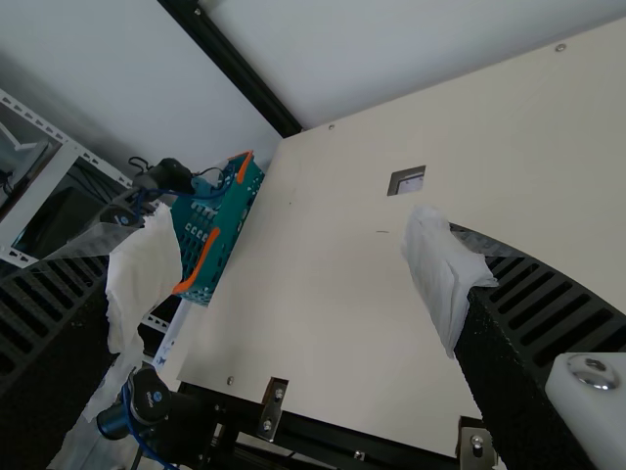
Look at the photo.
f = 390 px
<question>Now determine: point (297, 59) or point (586, 39), which is farther from the camera?
1: point (586, 39)
2: point (297, 59)</question>
<answer>2</answer>
<question>Now determine: point (299, 272) or point (193, 117), which is farther from the camera?
1: point (299, 272)
2: point (193, 117)</question>
<answer>2</answer>
<question>Now determine: point (466, 428) or point (559, 197), which is farther from the camera?
1: point (559, 197)
2: point (466, 428)</question>
<answer>1</answer>
<question>Estimate the true distance between point (193, 117) and point (586, 39).
1: 3193 millimetres
2: 889 millimetres
3: 1361 millimetres
4: 2085 millimetres</question>
<answer>2</answer>
<question>Could you work out the distance between point (559, 197) and point (466, 428)?
1: 174 millimetres
2: 474 millimetres
3: 784 millimetres
4: 287 millimetres</question>
<answer>4</answer>
<question>Give the 3D distance separating point (299, 272) and point (297, 59).
1: 225 millimetres
2: 455 millimetres</question>
<answer>2</answer>
<question>Checking: how far is point (15, 265) from my camera right now?
1: 1063 millimetres
2: 564 millimetres</question>
<answer>1</answer>
